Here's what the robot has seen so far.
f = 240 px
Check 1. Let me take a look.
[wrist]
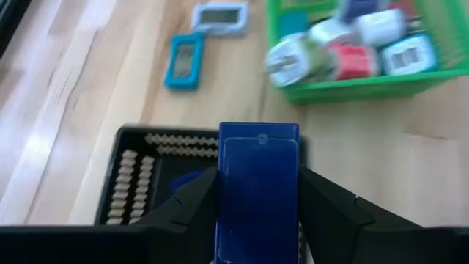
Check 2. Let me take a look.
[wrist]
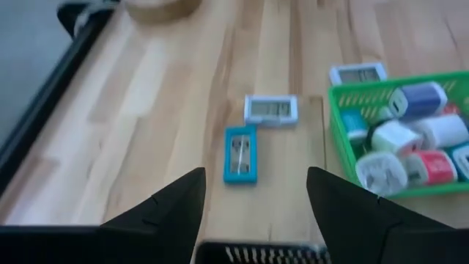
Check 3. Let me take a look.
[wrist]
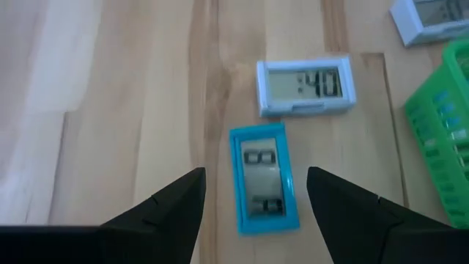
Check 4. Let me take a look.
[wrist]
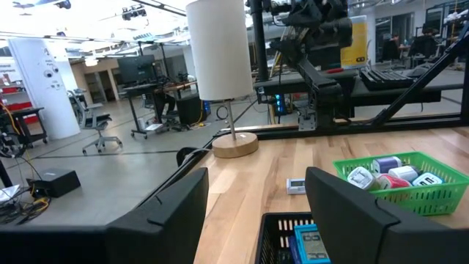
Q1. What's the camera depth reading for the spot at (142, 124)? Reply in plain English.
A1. The camera is separated from the spot at (142, 124) by 436.2 centimetres.

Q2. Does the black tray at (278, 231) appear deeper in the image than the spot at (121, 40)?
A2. no

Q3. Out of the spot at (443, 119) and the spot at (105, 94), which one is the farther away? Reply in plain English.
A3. Of the spot at (443, 119) and the spot at (105, 94), the camera is farther from the spot at (105, 94).

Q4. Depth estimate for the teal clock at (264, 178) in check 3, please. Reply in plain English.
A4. The camera is separated from the teal clock at (264, 178) in check 3 by 13.9 centimetres.

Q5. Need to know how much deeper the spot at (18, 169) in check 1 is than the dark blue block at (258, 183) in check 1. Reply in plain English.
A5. Measured from the camera, the spot at (18, 169) in check 1 sits behind the dark blue block at (258, 183) in check 1 by 16.8 centimetres.

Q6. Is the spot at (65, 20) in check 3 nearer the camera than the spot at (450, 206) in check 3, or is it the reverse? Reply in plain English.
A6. Of the spot at (65, 20) in check 3 and the spot at (450, 206) in check 3, the shallower in depth is the spot at (450, 206) in check 3.

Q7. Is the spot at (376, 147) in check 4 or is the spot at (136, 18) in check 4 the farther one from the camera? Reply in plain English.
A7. Between the spot at (376, 147) in check 4 and the spot at (136, 18) in check 4, the one lying at greater depth is the spot at (136, 18) in check 4.

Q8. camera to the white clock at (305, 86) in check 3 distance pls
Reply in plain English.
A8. By my estimate, the white clock at (305, 86) in check 3 is 15.4 centimetres from the camera.

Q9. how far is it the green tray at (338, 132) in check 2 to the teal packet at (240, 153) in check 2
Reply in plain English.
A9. The direct distance between the green tray at (338, 132) in check 2 and the teal packet at (240, 153) in check 2 works out to 9.9 centimetres.

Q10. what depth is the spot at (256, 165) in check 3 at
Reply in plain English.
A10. The spot at (256, 165) in check 3 is at a depth of 14.1 centimetres.

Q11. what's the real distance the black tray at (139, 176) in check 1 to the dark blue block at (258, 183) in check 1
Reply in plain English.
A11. The straight-line distance between the black tray at (139, 176) in check 1 and the dark blue block at (258, 183) in check 1 is 15.6 centimetres.

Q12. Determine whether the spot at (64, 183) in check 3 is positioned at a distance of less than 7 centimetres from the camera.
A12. no

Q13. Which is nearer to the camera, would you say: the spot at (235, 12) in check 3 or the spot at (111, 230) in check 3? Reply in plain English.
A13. Between the spot at (235, 12) in check 3 and the spot at (111, 230) in check 3, the one more in the foreground is the spot at (111, 230) in check 3.

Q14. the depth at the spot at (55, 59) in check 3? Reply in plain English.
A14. Looking through the camera, the spot at (55, 59) in check 3 is about 17.7 centimetres away.

